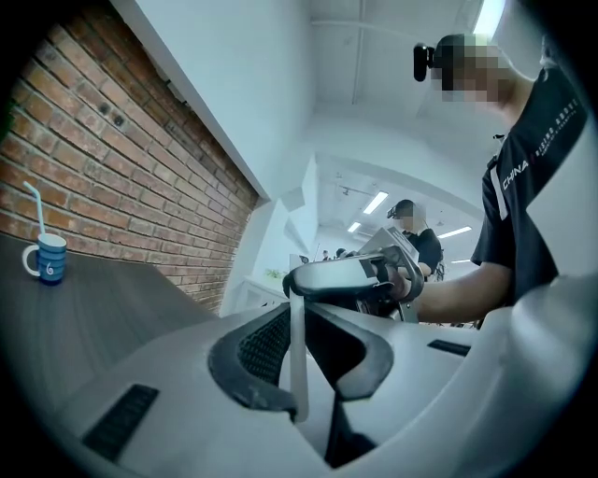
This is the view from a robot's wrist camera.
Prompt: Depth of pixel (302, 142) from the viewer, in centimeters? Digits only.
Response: 137.5

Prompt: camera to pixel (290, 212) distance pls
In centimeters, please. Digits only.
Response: 174.5

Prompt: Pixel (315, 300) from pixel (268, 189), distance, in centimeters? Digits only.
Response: 114.4

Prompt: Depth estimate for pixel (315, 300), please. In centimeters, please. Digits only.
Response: 11.7

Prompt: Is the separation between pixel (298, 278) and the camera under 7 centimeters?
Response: no

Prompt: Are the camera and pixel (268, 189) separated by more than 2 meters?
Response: no

